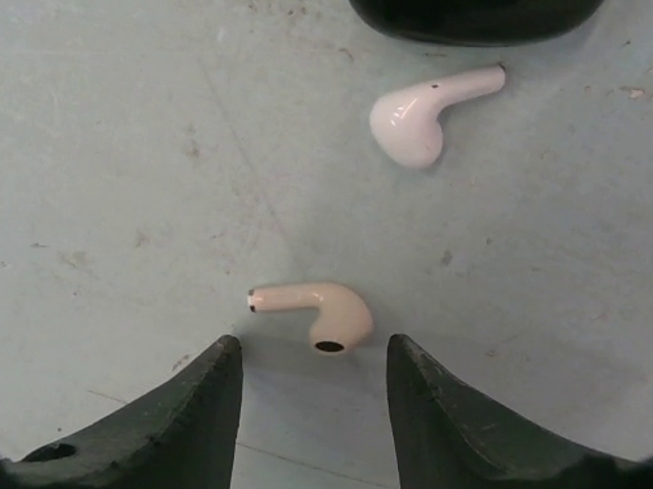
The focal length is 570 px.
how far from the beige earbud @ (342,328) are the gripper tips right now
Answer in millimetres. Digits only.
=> 10
